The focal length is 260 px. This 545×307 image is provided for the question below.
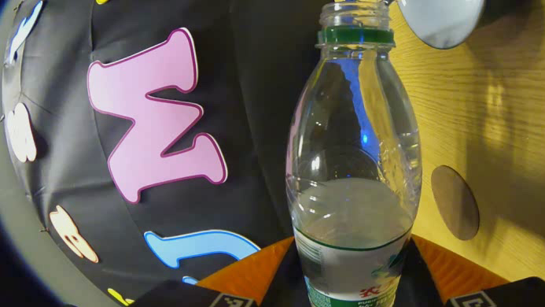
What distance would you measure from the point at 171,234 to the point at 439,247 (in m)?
0.592

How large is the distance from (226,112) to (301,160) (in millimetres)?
430

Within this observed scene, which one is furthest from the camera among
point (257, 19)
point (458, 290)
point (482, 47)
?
point (257, 19)

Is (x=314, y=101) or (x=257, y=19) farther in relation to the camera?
(x=257, y=19)

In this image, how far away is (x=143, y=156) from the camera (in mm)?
518

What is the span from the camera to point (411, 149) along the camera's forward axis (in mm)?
90

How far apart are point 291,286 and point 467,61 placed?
17.7 cm

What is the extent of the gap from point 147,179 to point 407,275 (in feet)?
1.819

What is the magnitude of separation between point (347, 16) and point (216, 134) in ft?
1.487

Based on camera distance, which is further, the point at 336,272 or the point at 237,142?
the point at 237,142

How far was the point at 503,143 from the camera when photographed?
9.3 cm

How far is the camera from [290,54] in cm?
49.4

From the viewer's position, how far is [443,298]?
0.066 m

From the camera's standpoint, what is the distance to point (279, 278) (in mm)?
108

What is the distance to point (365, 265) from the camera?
0.100m

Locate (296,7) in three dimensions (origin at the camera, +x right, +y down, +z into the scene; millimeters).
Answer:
(29, -355, 472)

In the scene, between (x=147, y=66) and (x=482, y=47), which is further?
(x=147, y=66)

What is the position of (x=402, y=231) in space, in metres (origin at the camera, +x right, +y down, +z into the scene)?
(0.053, 0.041, 0.097)

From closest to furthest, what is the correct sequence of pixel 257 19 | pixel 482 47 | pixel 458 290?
pixel 458 290
pixel 482 47
pixel 257 19

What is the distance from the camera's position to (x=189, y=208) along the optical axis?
21.34 inches

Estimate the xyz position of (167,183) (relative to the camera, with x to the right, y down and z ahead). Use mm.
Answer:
(-239, 79, 529)

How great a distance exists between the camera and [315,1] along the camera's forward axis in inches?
18.56

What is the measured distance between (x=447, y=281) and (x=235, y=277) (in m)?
0.093
